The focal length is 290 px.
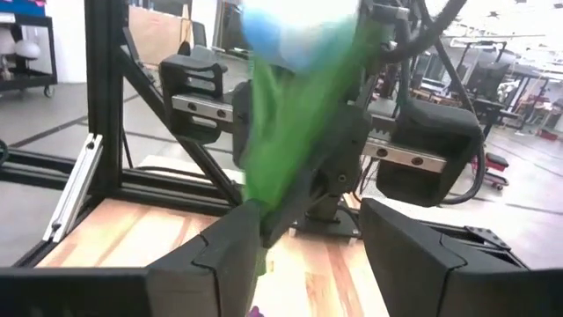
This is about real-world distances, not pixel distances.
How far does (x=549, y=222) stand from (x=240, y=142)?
3916mm

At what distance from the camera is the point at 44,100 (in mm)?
2949

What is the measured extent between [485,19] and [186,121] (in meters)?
5.050

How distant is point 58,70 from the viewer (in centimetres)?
323.6

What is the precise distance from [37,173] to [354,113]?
1.722 feet

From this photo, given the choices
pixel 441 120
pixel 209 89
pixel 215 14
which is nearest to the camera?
pixel 441 120

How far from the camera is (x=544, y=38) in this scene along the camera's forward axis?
378.9 centimetres

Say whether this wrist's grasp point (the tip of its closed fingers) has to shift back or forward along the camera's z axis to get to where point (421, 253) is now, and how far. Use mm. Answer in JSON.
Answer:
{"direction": "back", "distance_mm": 42}

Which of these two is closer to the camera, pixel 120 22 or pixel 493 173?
pixel 120 22

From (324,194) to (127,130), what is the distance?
2.957 meters

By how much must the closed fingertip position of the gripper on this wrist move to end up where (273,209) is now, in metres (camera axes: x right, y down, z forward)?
(-0.014, 0.002, 0.008)

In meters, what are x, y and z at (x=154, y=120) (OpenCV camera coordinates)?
(-1.403, -0.434, 3.118)

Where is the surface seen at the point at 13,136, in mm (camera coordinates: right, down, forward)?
(-2063, -175, 2168)

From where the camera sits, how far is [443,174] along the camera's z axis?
0.164m

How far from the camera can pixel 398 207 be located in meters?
0.632

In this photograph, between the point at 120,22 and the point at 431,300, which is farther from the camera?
the point at 120,22

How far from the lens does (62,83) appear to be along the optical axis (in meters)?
3.458

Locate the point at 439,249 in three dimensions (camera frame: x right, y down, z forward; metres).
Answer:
(0.036, 0.021, 0.066)

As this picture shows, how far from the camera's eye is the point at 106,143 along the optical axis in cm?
41.7

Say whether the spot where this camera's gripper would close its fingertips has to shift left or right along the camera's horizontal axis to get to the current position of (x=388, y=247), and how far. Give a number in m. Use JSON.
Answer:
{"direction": "right", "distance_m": 0.020}

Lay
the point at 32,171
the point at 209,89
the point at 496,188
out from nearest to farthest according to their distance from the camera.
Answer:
the point at 209,89 < the point at 32,171 < the point at 496,188

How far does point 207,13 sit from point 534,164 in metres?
5.244

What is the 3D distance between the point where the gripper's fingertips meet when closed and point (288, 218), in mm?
20

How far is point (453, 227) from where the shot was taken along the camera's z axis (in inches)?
22.99

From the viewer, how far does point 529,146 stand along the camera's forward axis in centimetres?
418.5

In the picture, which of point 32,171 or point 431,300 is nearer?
point 431,300

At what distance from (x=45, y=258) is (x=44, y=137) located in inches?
100.23
